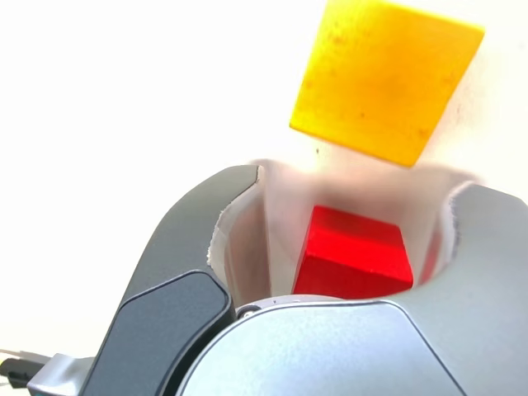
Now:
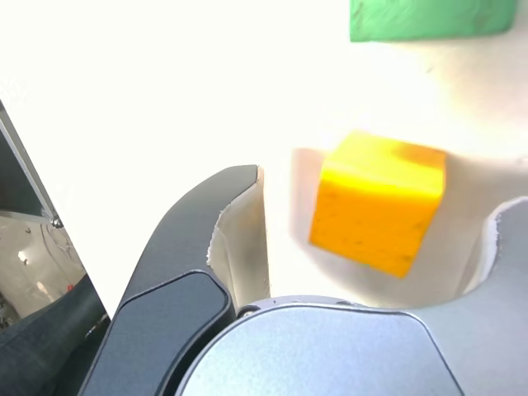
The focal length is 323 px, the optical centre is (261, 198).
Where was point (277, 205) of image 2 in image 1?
[228, 114]
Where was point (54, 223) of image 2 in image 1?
out of view
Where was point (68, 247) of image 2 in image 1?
out of view
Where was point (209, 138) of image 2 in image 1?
[140, 13]
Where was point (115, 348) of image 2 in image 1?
on the gripper
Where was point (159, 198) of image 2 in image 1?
[51, 115]
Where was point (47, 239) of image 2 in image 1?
out of view
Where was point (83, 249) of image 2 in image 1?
out of view
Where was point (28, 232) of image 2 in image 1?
out of view
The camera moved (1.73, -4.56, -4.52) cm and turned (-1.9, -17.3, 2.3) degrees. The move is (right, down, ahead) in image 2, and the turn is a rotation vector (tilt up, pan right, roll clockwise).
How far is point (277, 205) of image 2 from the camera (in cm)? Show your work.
In image 1: (228, 114)
Lens distortion: small
With the camera's turn undone = (228, 114) rotated by (1.9, 17.3, -2.3) degrees = (323, 101)
Parallax in y = 101 - 205 = -104 px
Pixels from centre = 101 - 198 = -97 px
Depth = (focal length * move down - pixels from centre * move ahead) / parallax = (323 * (-4.56) - (-97) * (-4.52)) / (-104) = (-1472.88 - 438.44) / (-104) = -1911.32 / (-104) = 18.4 cm
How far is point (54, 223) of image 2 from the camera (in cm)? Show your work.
In image 1: out of view, so can't triangulate
Estimated depth: about 98.1 cm
